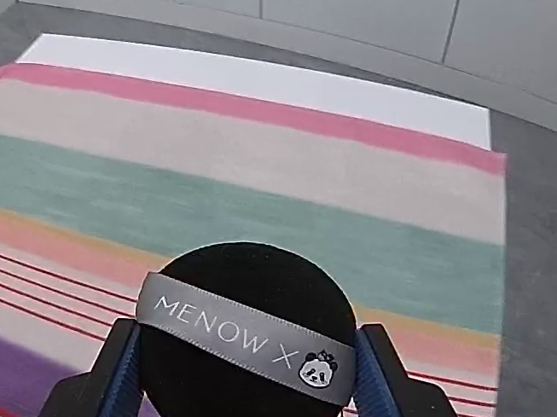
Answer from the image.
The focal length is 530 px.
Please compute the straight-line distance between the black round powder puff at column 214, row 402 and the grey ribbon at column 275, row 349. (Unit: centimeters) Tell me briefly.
My estimate is 1.8 cm.
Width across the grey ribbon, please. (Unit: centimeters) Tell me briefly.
Around 1.2 cm across.
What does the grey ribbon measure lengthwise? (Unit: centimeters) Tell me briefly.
I'd say 5.0 cm.
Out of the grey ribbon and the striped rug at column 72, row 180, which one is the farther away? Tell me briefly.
The striped rug, it's more distant.
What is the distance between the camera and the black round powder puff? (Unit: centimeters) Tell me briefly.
It's roughly 10.7 cm from the lens.
